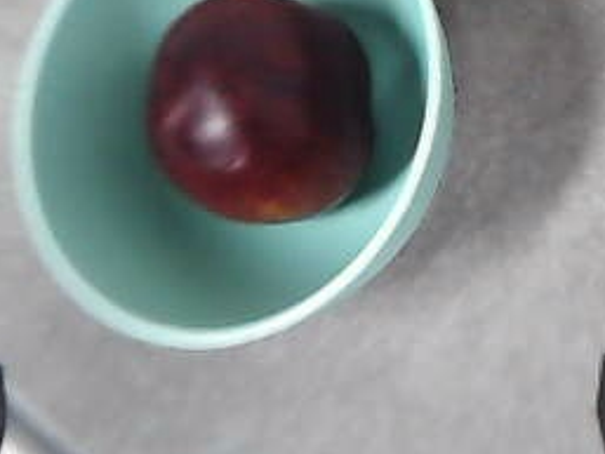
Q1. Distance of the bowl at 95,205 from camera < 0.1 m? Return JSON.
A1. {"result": false}

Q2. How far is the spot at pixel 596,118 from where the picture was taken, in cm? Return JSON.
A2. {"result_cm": 27.3}

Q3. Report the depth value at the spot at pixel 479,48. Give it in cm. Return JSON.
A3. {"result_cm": 29.0}

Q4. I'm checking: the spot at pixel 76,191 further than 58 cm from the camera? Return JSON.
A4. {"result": false}

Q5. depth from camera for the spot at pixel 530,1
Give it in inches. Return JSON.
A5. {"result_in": 11.2}

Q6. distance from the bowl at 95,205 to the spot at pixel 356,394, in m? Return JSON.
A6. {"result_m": 0.087}

